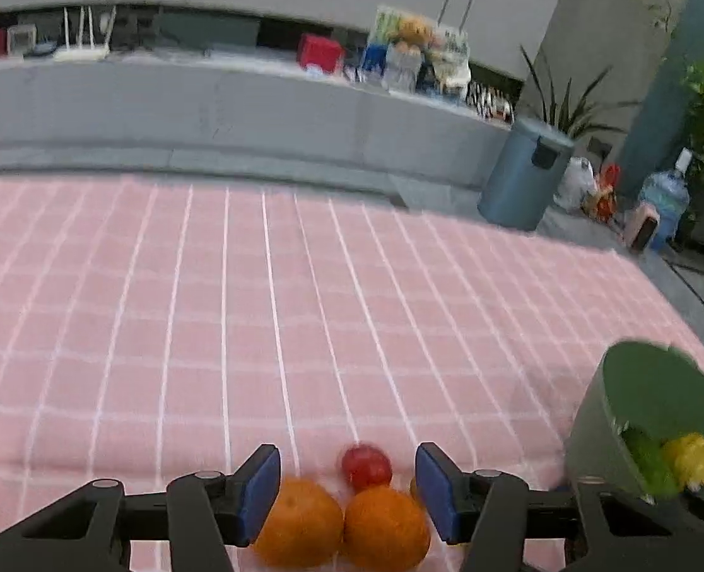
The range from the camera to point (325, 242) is 448 millimetres.
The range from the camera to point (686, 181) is 2066 millimetres.
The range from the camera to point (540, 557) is 231 millimetres.
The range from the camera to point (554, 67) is 1842 millimetres.
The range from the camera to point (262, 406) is 275 millimetres.
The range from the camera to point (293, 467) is 246 millimetres.
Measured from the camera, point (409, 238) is 499 millimetres away.
